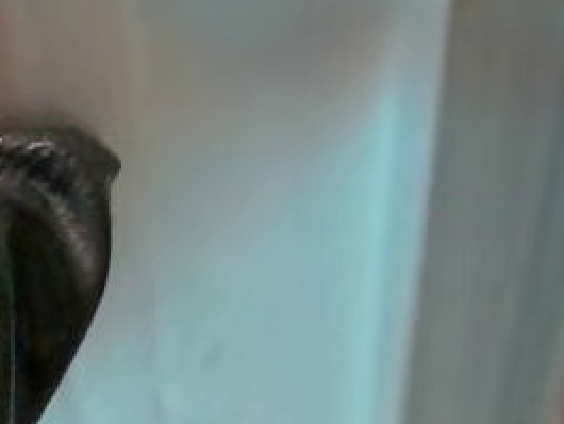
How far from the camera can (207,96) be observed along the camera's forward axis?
0.118m

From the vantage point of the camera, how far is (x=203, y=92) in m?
0.117

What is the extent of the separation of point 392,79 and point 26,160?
0.070 metres

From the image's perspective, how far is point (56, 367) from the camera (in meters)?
0.091

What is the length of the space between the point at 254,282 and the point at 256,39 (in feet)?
0.164

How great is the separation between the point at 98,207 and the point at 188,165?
0.031 m

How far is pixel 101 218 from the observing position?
3.71 inches

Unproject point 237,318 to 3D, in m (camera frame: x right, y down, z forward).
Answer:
(-0.008, 0.019, 0.157)

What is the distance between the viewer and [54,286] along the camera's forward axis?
3.43 inches

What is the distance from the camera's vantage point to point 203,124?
0.121 meters

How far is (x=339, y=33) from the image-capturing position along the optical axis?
12.8 cm

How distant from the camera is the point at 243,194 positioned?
13.8 cm

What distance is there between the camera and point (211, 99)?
4.70 inches

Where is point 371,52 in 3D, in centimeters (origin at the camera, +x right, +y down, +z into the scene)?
(1.4, -2.5, 13.4)

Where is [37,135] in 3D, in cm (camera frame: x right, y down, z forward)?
(-2.7, -0.9, 9.5)
